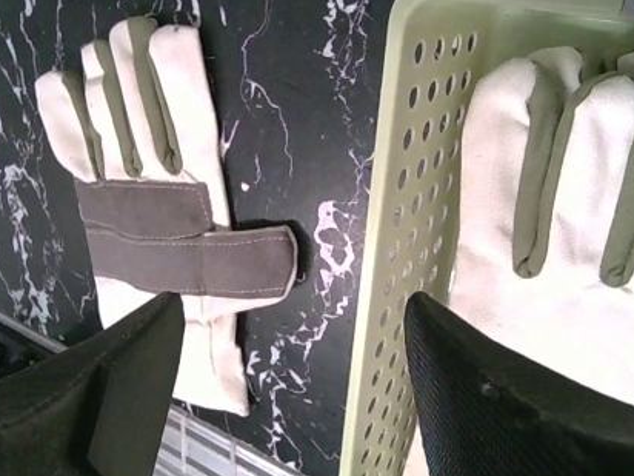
If this image were spun half a turn, would the gripper appear right of the glove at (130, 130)? no
If grasping right here misses the glove, should the retry be further to the right or left in the camera view? left
